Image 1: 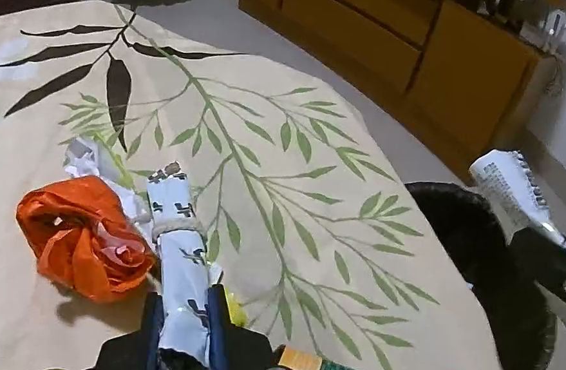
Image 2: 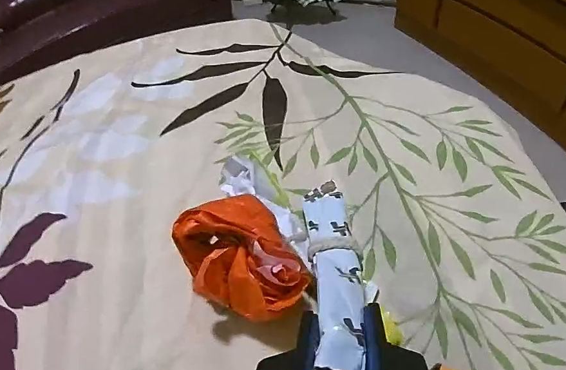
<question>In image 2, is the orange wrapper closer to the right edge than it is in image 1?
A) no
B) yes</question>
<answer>B</answer>
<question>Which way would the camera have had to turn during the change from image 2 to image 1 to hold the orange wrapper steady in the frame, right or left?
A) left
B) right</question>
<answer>A</answer>
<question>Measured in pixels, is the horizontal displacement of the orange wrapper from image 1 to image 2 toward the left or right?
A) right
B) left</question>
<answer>A</answer>
